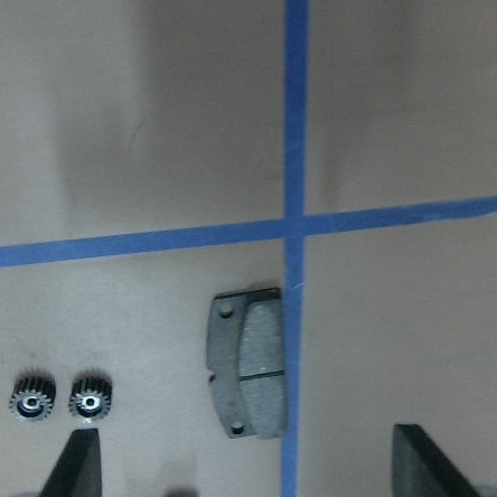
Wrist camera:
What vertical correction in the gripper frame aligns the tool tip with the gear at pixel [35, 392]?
22 millimeters down
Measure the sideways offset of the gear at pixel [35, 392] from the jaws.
97 millimeters left
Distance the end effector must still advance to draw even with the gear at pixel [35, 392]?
95 millimeters
